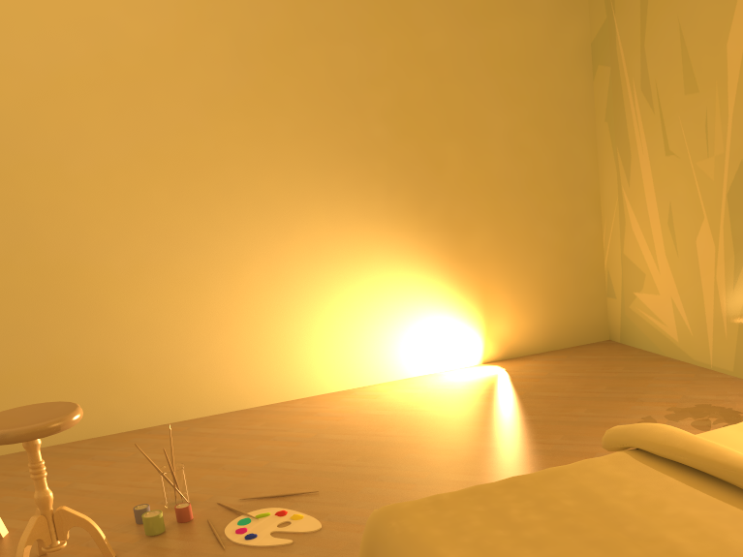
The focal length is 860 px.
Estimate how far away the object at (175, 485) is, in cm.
341.7
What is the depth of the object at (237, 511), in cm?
328.8
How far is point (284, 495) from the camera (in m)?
3.398
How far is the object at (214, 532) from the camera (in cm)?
310.3
